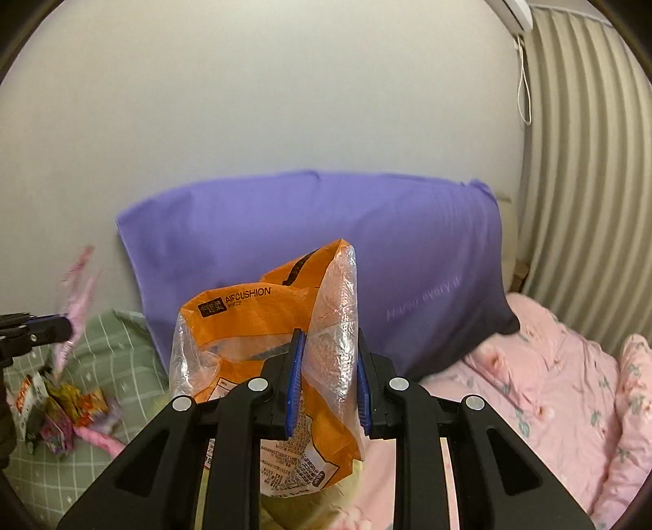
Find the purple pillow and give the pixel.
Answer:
(380,234)
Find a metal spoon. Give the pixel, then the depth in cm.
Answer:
I can't spot any metal spoon.
